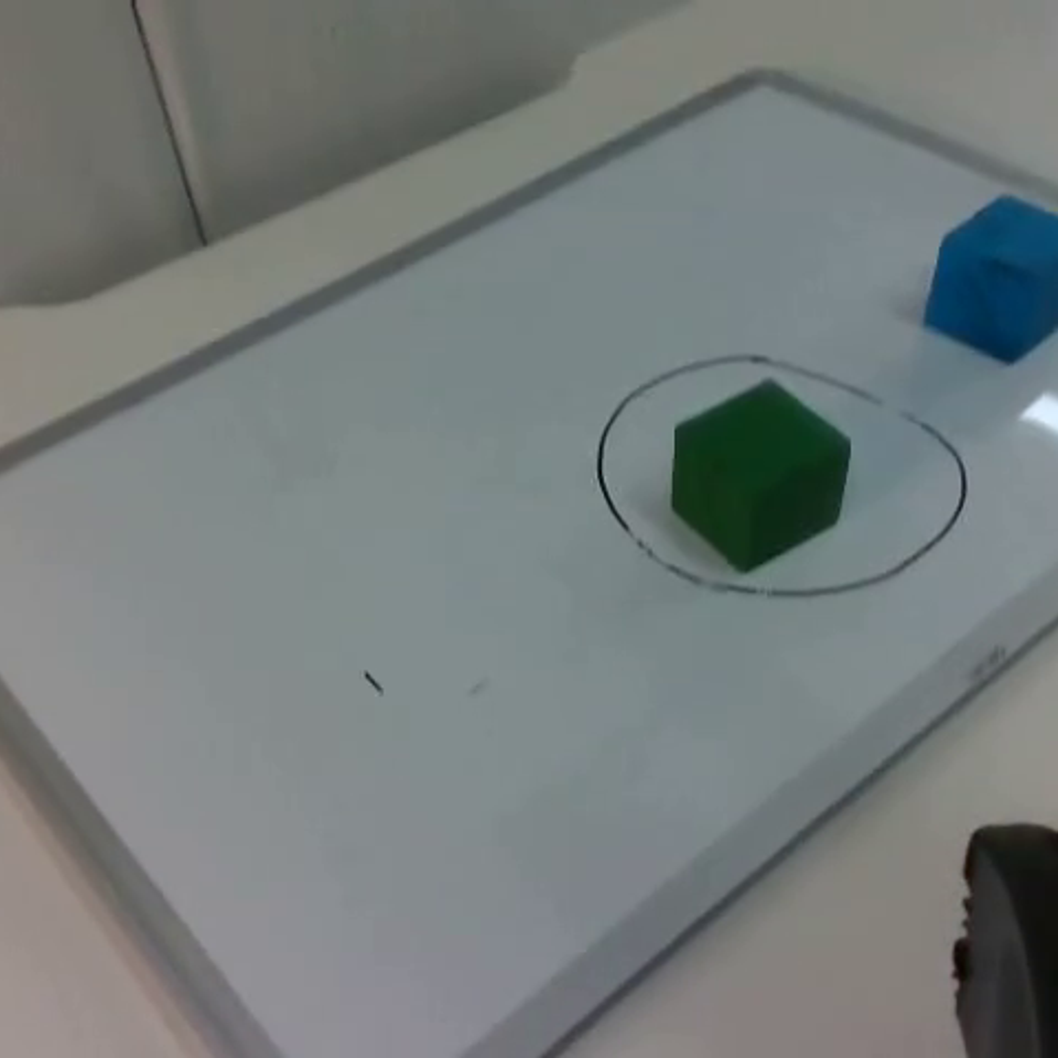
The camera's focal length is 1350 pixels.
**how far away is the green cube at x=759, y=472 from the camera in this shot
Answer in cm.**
Maybe 51.6 cm.

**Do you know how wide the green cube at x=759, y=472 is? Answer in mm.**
roughly 73 mm

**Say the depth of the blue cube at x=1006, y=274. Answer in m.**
Depth: 0.604 m.

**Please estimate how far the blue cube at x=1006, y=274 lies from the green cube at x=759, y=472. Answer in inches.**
I get 7.0 in.

